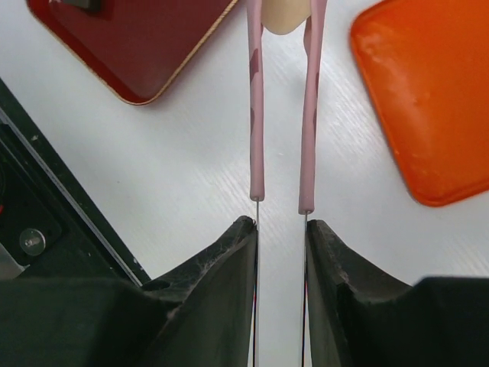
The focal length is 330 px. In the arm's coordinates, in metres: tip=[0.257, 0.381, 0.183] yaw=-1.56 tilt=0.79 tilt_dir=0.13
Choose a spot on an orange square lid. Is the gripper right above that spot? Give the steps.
Orange square lid: at (488, 72)
Going straight down, the gripper lands at: (304, 185)
Error right in the picture ~ 0.158 m
Error up in the picture ~ 0.102 m
Picture right, in the arm's axes = (cos(yaw), sin(yaw)) = (cos(-1.56), sin(-1.56)) = (0.011, -1.000)
Picture up, in the arm's axes = (-sin(yaw), cos(yaw)) = (1.000, 0.011)
Move = error right * picture right + error up * picture up = 0.158 * (0.011, -1.000) + 0.102 * (1.000, 0.011) = (0.104, -0.157) m
Goal = tip + move = (0.257, 0.381) + (0.104, -0.157) = (0.361, 0.224) m
Distance to move = sqrt(0.104**2 + (-0.157)**2) = 0.188 m
Lined up (within 0.02 m)? 0.188 >= 0.02, so no
